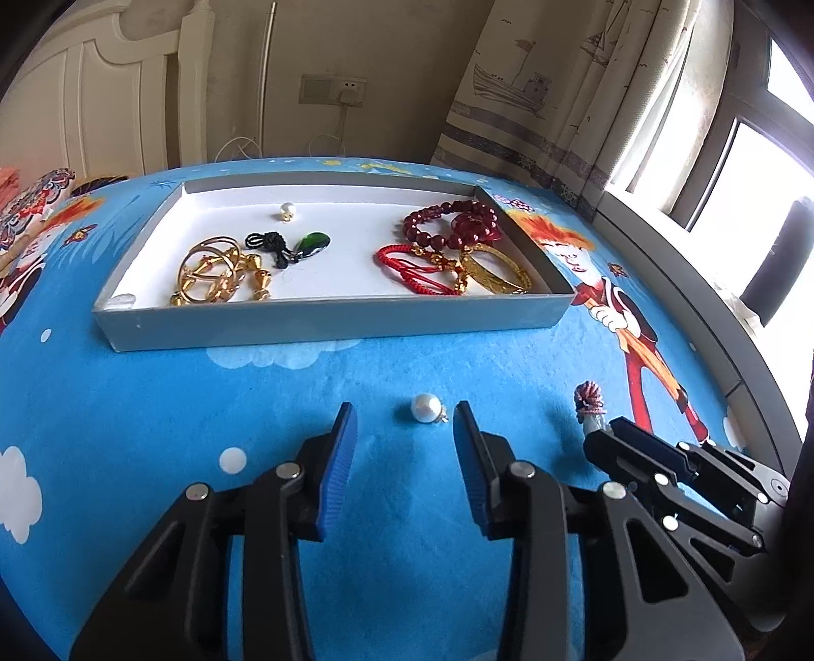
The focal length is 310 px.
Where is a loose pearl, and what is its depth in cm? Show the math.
Pixel: (426, 408)
Edge pixels: (410, 410), (442, 406)
Apparent span = sqrt((442 - 410)^2 + (410 - 406)^2) = 32 px
True span ≈ 1.5 cm
Distance = focal length * true span / apparent span = 310 * 1.5 / 32 = 14.5 cm
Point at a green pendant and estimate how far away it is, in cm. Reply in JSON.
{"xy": [313, 244], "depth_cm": 20.8}
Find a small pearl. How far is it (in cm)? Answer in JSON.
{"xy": [288, 210], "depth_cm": 22.8}
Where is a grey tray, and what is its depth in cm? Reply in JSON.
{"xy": [326, 323], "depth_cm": 15.2}
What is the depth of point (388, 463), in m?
0.128
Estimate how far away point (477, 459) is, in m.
0.085
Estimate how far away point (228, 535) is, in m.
0.062
